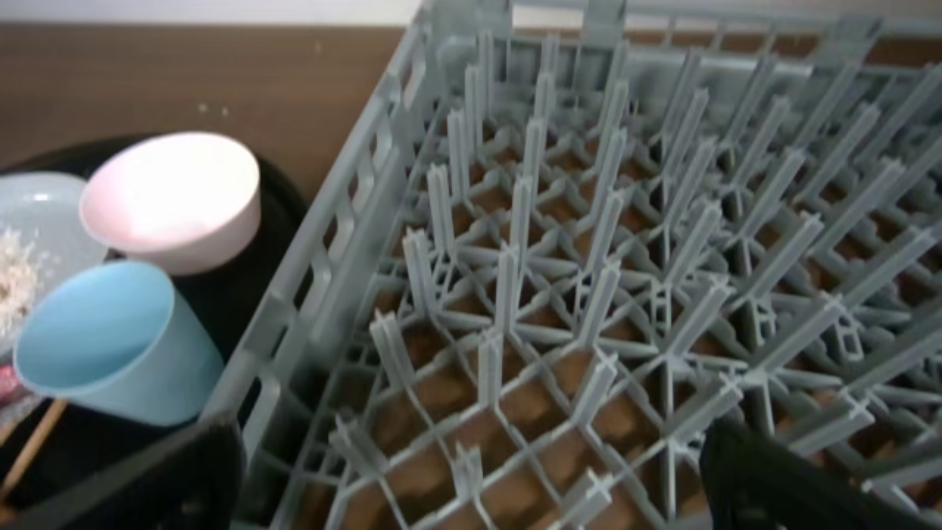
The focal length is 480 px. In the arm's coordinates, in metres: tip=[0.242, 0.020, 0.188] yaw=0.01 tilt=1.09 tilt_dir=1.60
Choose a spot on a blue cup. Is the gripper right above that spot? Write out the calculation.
Blue cup: pixel (103, 340)
Where the gripper would land: below the picture
Offset right in the picture ~ -0.221 m
Offset up in the picture ~ 0.102 m
Picture right, in the arm's axes = (cos(yaw), sin(yaw)) = (cos(0.01), sin(0.01)) = (1.000, 0.010)
Picture up, in the arm's axes = (-sin(yaw), cos(yaw)) = (-0.010, 1.000)
Move = offset right * picture right + offset up * picture up = -0.221 * (1.000, 0.010) + 0.102 * (-0.010, 1.000) = (-0.222, 0.100) m
Goal = tip + move = (0.242, 0.020) + (-0.222, 0.100) = (0.020, 0.120) m
Length of the move = sqrt((-0.222)**2 + 0.100**2) = 0.243 m
Lined up (within 0.02 m)? 0.243 >= 0.02, so no
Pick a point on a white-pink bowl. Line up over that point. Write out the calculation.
White-pink bowl: pixel (170, 199)
Where the gripper would land: below the picture
Offset right in the picture ~ -0.256 m
Offset up in the picture ~ 0.250 m
Picture right, in the arm's axes = (cos(yaw), sin(yaw)) = (cos(0.01), sin(0.01)) = (1.000, 0.010)
Picture up, in the arm's axes = (-sin(yaw), cos(yaw)) = (-0.010, 1.000)
Move = offset right * picture right + offset up * picture up = -0.256 * (1.000, 0.010) + 0.250 * (-0.010, 1.000) = (-0.259, 0.247) m
Goal = tip + move = (0.242, 0.020) + (-0.259, 0.247) = (-0.017, 0.267) m
Length of the move = sqrt((-0.259)**2 + 0.247**2) = 0.358 m
Already lined up (within 0.02 m)? 0.358 >= 0.02, so no
